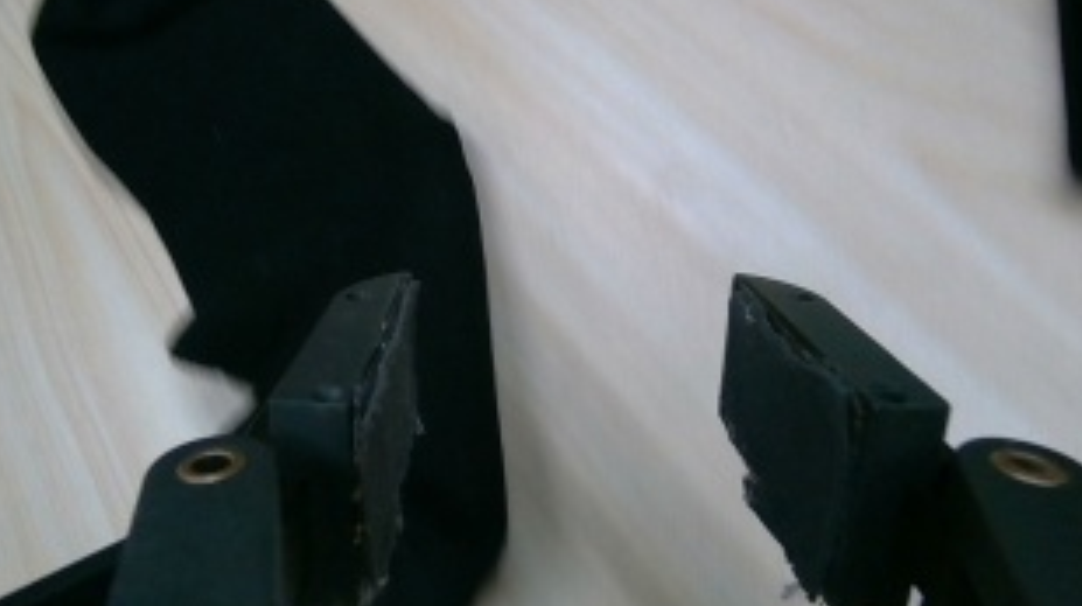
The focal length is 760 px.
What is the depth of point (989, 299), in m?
0.161
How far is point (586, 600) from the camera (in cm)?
14.9
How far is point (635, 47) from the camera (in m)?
0.205
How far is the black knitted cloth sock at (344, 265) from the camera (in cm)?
18.7
